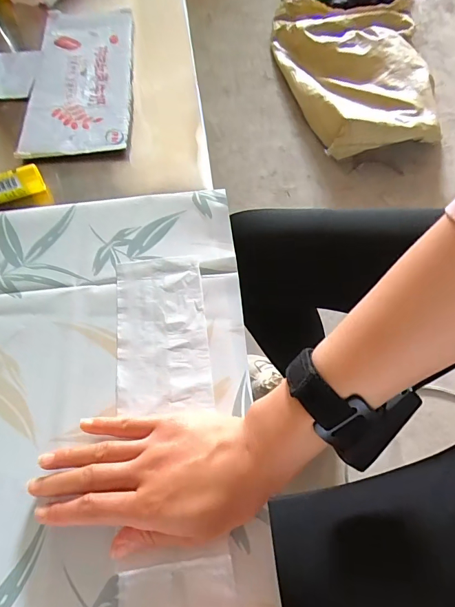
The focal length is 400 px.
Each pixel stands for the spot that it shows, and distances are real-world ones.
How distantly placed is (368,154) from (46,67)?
0.912 meters

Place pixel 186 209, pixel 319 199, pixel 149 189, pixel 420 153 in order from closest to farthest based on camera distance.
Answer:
1. pixel 186 209
2. pixel 149 189
3. pixel 319 199
4. pixel 420 153

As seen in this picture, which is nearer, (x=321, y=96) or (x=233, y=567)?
(x=233, y=567)

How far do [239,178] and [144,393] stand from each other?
0.891 metres

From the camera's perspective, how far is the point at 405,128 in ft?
3.650

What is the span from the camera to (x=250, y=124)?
1284 mm

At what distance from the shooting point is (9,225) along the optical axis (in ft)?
1.358

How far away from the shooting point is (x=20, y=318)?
14.33 inches

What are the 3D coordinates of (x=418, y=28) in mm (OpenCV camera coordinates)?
(760, -1091, 1592)

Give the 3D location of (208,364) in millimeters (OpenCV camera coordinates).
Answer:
(-16, 52, 342)

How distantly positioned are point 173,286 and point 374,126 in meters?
0.975

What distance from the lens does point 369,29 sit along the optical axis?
4.494 feet

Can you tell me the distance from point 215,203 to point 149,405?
0.721ft

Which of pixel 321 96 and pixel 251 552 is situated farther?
pixel 321 96

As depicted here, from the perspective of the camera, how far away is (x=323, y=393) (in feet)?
0.793

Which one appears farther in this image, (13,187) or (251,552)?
(13,187)

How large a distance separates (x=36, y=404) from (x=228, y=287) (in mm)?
193

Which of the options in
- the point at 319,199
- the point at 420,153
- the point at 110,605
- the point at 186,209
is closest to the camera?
the point at 110,605

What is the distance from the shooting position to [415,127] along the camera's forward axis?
1.125 metres

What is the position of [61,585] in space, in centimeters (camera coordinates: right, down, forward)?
(-11.0, 18.8, 26.7)

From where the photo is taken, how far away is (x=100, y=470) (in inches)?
10.90

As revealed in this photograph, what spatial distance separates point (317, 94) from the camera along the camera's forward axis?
1.224 metres

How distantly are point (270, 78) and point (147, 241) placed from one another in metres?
1.280
